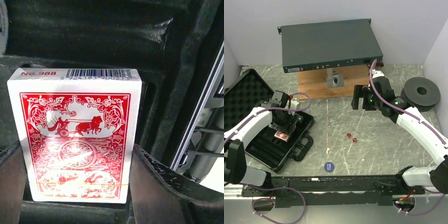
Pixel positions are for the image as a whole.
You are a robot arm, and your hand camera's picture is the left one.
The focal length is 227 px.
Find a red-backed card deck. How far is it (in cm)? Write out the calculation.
Position in the image: (75, 140)
Edges: (18, 135), (135, 136)
Size in pixels = sqrt((135 - 18)^2 + (136 - 135)^2) = 117 px
True size: about 6.4 cm
Depth = focal length * true size / size in pixels = 227 * 6.4 / 117 = 12.4 cm
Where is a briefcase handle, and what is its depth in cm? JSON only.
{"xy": [219, 135], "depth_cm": 18.5}
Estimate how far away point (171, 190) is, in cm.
7.4
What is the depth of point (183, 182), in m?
0.083
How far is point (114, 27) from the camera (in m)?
0.150
